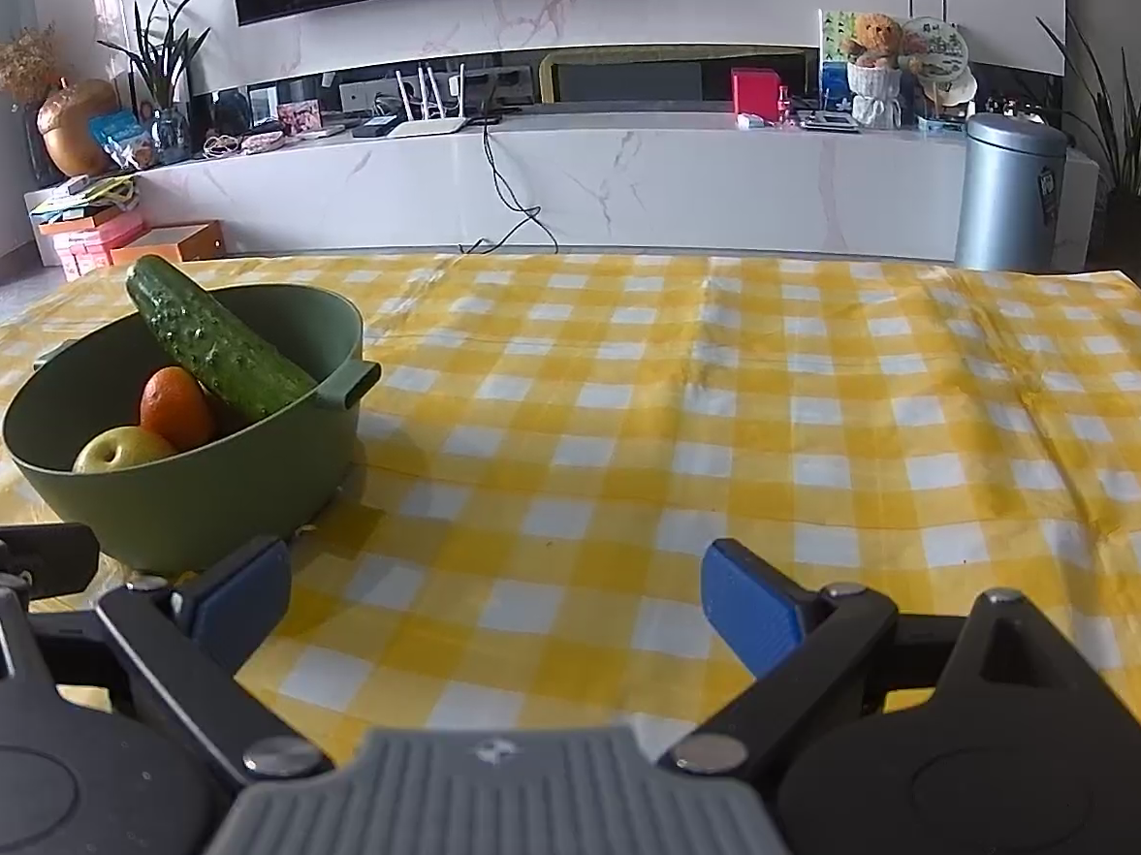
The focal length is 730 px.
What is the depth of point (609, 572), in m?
0.303
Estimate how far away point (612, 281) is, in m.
0.586
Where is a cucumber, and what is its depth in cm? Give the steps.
Position in the image: (217, 341)
Edges: (188, 373), (235, 314)
Size in the image = √((235 - 188)² + (373 - 314)²) = 75 px
Actual size ≈ 3.8 cm
Distance from the camera = focal length × actual size / size in the image = 730 × 3.8 / 75 = 37.0 cm
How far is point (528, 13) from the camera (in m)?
1.824
